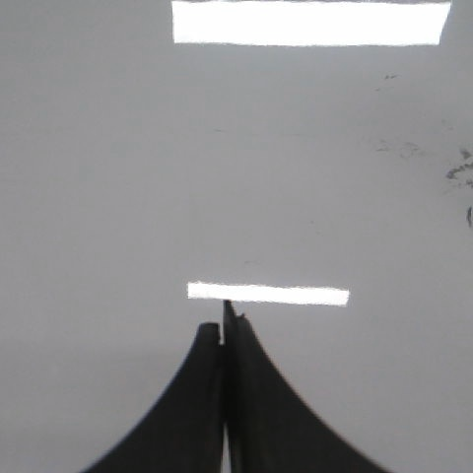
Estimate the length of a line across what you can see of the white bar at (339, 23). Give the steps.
Physical size ≈ 20.6 cm
Endpoints: (173, 22), (443, 24)
Size in the image = sqrt((443 - 173)^2 + (24 - 22)^2) = 270 px
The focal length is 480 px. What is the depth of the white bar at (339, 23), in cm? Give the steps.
Depth = focal length * physical size / size in the image = 480 * 20.6 / 270 = 36.6 cm
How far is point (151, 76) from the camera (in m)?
0.371
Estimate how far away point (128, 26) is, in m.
0.376
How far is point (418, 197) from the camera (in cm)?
35.2
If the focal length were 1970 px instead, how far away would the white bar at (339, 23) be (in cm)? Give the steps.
Depth = focal length * physical size / size in the image = 1970 * 20.6 / 270 = 150.3 cm
